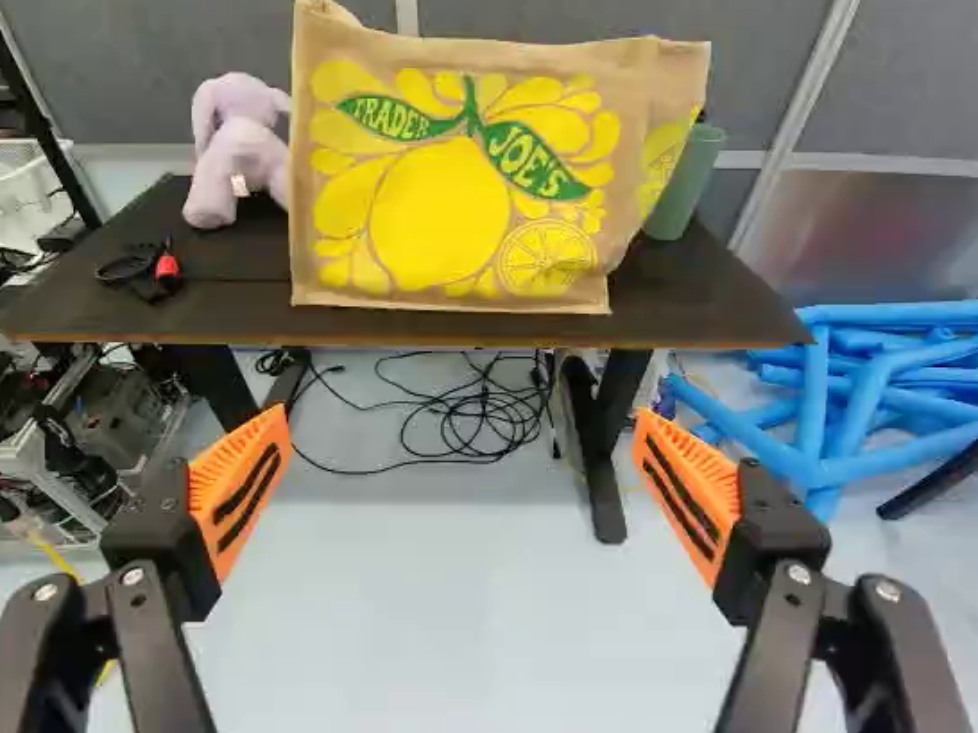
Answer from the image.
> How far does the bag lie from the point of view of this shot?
535 millimeters from the camera.
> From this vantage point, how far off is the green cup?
Close to 665 millimeters.
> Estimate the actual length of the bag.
451 millimeters end to end.
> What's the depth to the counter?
About 614 millimeters from the camera.
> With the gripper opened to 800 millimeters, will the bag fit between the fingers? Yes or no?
Yes
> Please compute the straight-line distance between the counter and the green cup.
My estimate is 200 millimeters.
